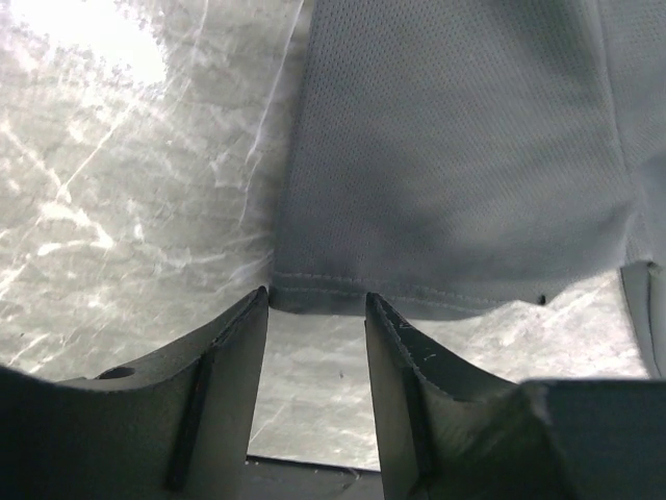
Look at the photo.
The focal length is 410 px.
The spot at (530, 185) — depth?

Maybe 14.9 cm.

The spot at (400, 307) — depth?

Maybe 17.7 cm.

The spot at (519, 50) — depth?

Maybe 11.9 cm.

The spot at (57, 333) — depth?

Maybe 15.8 cm.

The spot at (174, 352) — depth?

Maybe 8.8 cm.

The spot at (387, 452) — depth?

Maybe 9.7 cm.

